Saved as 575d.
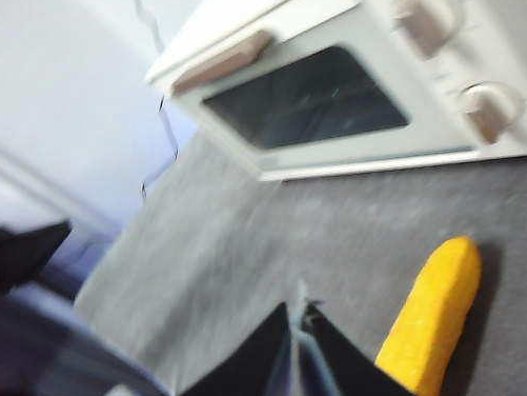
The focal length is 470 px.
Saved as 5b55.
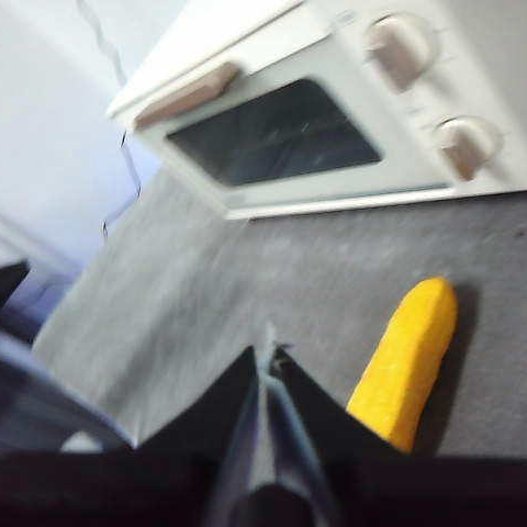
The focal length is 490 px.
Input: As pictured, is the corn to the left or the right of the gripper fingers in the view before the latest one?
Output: right
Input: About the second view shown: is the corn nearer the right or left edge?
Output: right
